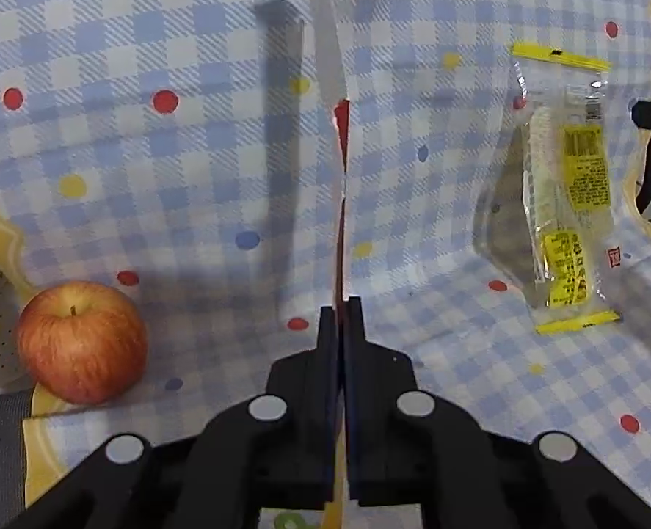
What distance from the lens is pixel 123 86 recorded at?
0.642 feet

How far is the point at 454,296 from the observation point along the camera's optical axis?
0.322 meters

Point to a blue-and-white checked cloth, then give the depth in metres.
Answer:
(133,23), 0.183 metres

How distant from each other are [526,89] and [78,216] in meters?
0.311

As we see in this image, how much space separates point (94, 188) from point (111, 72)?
0.065 m

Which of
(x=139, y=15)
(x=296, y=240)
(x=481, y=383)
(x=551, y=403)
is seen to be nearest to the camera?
(x=139, y=15)

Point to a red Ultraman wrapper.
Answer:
(339,163)

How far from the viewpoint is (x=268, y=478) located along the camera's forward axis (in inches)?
2.80

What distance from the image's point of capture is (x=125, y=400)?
248 millimetres

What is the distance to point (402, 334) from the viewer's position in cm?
30.3

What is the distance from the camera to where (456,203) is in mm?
337

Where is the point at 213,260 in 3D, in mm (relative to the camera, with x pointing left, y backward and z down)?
(70, -279, -1)

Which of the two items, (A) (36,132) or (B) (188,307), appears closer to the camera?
(A) (36,132)

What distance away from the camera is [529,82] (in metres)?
0.286

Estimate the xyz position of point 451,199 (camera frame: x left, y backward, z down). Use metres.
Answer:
(-0.096, -0.334, -0.048)

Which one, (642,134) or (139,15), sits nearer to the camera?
(139,15)

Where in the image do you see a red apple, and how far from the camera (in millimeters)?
(82, 343), 222 millimeters

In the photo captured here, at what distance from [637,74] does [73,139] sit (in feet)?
1.486

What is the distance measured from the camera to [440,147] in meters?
0.300

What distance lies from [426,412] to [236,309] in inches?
9.71
